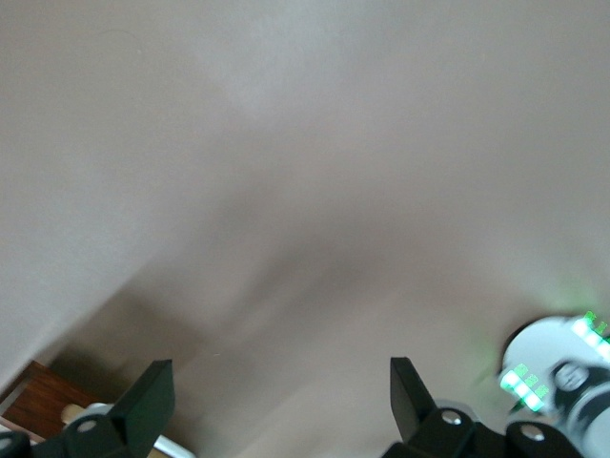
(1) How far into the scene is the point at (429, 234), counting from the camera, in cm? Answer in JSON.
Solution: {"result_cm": 58.9}
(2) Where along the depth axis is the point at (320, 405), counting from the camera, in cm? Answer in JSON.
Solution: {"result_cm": 69.8}
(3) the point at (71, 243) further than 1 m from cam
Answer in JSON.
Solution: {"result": false}
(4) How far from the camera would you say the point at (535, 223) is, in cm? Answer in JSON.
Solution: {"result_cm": 60.1}
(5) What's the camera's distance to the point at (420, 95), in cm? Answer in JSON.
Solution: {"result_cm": 51.0}
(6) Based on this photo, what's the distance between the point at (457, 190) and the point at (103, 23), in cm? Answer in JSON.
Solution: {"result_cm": 53.0}
